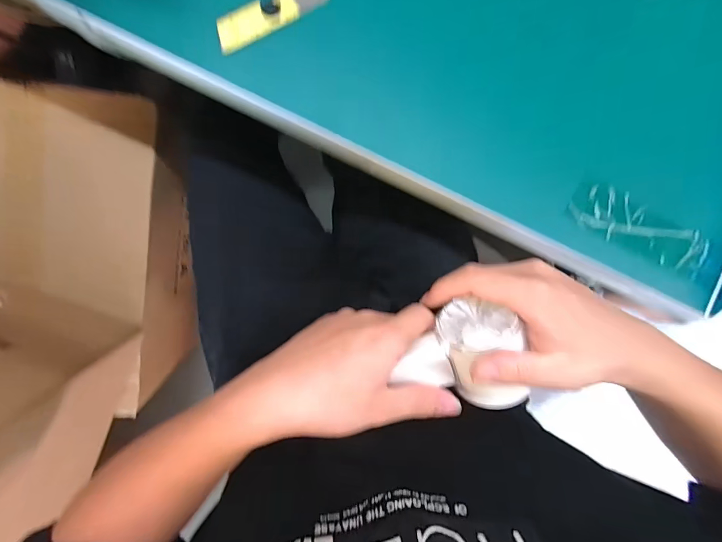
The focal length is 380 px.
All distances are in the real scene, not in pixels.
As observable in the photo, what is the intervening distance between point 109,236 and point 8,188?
6.16 inches

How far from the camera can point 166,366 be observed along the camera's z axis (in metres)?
0.69

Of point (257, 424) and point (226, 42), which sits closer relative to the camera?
point (257, 424)

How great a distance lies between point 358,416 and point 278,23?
287mm

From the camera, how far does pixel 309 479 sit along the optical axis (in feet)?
1.04

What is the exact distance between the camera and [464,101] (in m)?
0.46

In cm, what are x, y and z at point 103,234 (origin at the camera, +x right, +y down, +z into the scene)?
(-38.8, -5.5, 55.0)

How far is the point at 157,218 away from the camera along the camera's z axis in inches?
23.02

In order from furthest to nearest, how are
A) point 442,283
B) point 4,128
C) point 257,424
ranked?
1. point 4,128
2. point 442,283
3. point 257,424

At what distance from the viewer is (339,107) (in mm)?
471

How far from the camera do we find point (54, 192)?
53.4cm

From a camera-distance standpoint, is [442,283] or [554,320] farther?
[442,283]

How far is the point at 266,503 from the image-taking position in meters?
0.29

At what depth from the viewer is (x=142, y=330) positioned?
1.888 ft

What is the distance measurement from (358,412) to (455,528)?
0.10 metres

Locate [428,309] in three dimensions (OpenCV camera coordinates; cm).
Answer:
(4.8, 2.8, 28.1)

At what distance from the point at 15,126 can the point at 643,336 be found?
2.547 ft

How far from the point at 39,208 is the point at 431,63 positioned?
1.917 feet

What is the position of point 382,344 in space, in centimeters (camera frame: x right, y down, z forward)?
(1.3, 4.7, 25.1)

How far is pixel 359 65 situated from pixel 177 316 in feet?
1.82

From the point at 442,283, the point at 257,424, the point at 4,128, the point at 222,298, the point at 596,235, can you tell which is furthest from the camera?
the point at 4,128

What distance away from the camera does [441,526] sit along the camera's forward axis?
0.826ft
